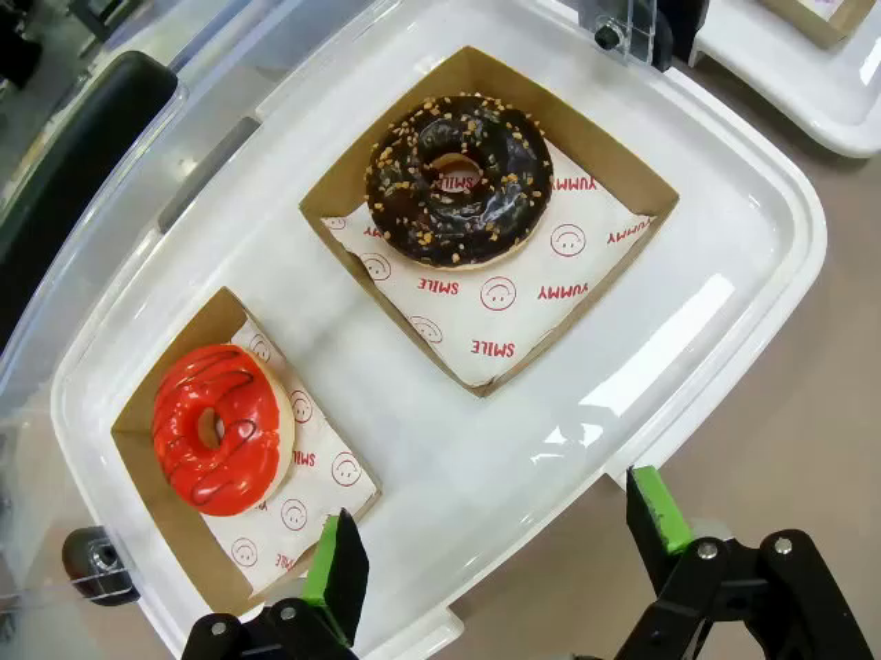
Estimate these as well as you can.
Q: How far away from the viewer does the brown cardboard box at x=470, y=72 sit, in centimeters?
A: Somewhere near 25.9 centimeters.
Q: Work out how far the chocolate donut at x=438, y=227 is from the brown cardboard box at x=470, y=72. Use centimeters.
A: Just about 10.3 centimeters.
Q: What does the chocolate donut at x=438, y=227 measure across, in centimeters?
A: I'd estimate 9.5 centimeters.
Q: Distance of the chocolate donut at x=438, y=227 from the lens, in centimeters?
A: I'd say 23.6 centimeters.
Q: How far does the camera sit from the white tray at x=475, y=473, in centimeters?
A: Depth: 23.9 centimeters.
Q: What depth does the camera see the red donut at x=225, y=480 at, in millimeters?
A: I'd estimate 243 millimeters.
